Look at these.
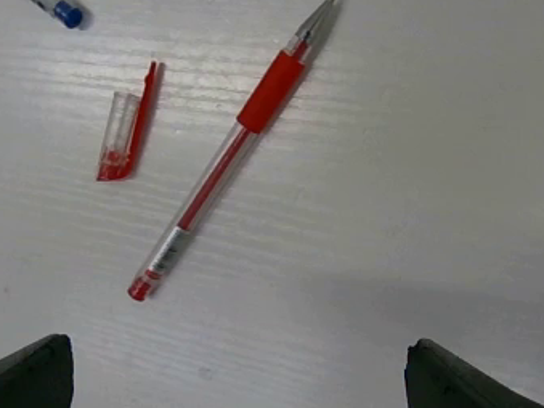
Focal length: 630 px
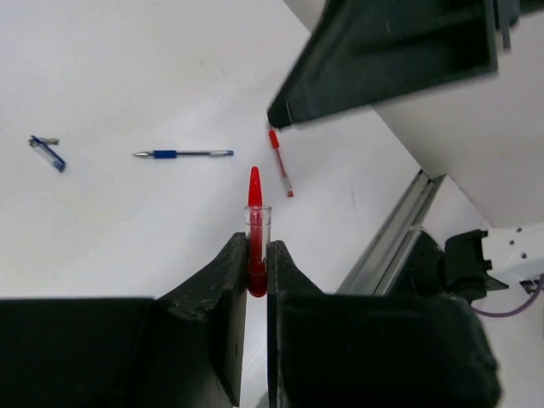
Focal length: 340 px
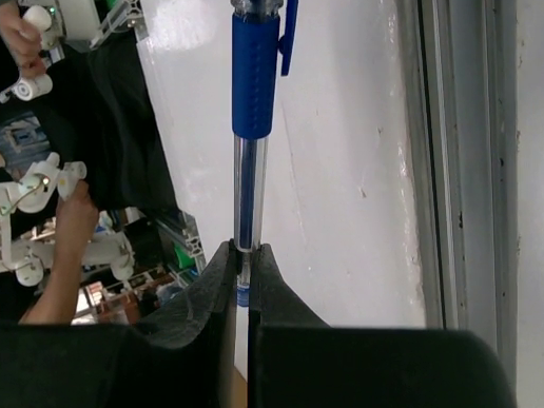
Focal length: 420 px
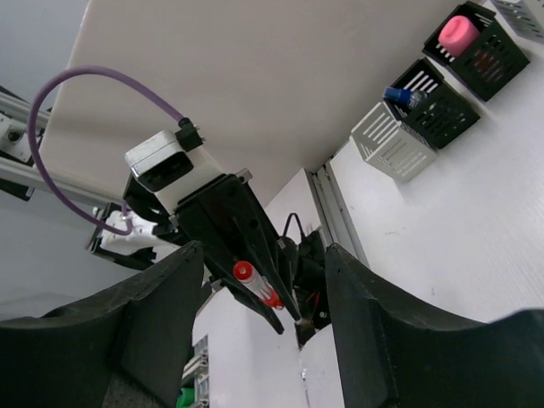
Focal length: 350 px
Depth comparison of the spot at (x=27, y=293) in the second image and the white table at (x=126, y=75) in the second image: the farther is the white table at (x=126, y=75) in the second image.
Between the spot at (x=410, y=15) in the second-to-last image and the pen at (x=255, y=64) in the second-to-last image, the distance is 186 mm.
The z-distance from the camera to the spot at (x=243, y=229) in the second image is 457 mm.
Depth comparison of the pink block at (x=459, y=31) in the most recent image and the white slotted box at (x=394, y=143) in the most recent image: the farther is the white slotted box.
